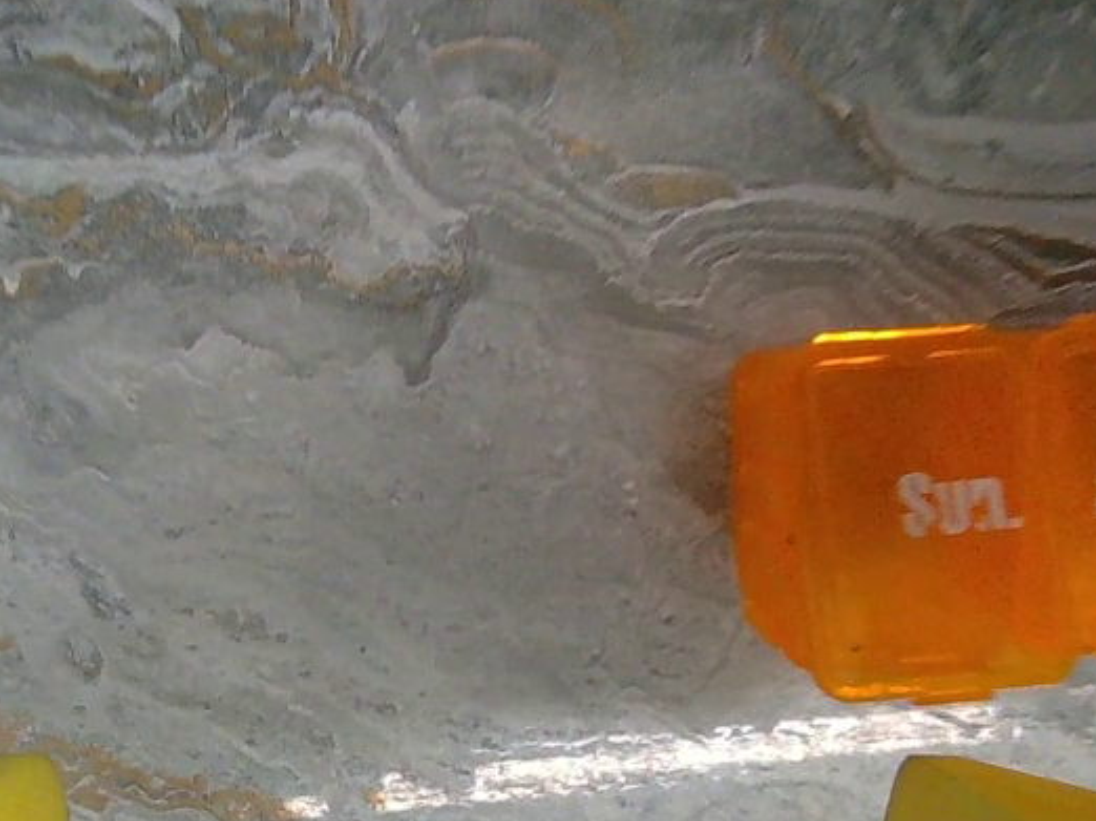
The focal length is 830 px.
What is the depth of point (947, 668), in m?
0.089
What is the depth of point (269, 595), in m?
0.118
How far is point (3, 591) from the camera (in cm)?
11.8
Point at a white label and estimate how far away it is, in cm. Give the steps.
Pixel: (968, 502)
Endpoints: (903, 504), (1006, 504)
Size in pixels = 1006 - 903 = 103 px
True size ≈ 1.1 cm
Distance = focal length × true size / size in pixels = 830 × 1.1 / 103 = 8.9 cm
